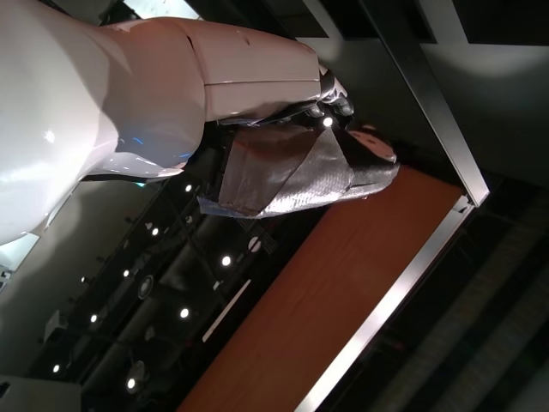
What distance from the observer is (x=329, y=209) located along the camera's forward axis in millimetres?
793
